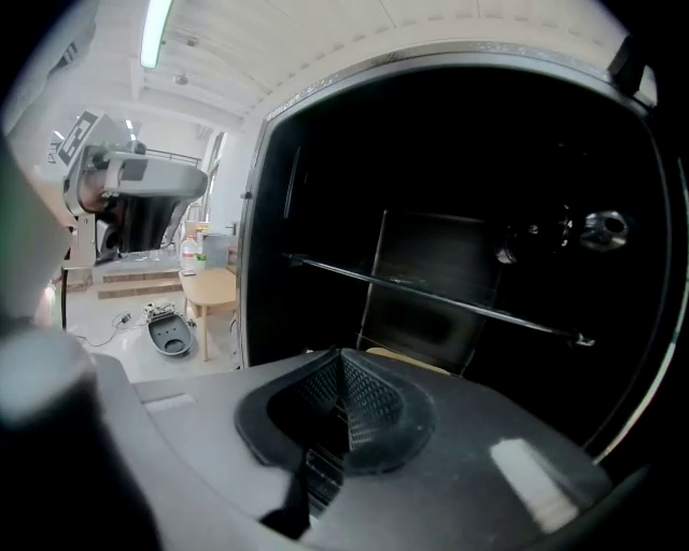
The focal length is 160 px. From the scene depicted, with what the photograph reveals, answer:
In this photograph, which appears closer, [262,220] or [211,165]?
[262,220]

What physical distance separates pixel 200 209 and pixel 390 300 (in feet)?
21.099

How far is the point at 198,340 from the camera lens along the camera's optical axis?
2.905ft

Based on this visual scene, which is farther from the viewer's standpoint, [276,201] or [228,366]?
[228,366]

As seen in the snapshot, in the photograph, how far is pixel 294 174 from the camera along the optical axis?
169 millimetres

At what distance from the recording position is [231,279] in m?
1.164

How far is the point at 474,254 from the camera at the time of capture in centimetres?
27.0

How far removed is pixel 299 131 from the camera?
15.5 centimetres

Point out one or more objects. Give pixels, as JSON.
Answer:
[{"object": "wire shelf bar", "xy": [466, 306]}]

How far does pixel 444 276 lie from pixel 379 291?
0.474 ft

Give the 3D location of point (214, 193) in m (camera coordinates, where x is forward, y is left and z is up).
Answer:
(2.678, 2.708, 1.652)

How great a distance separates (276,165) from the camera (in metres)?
0.150

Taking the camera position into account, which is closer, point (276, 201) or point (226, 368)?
point (276, 201)

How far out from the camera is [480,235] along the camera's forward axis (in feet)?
0.861

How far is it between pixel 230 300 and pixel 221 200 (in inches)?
105.38

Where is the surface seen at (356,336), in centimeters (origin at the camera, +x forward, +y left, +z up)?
(39.3, -3.2, -16.2)

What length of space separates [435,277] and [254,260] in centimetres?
31.8

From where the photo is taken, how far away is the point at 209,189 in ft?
13.196
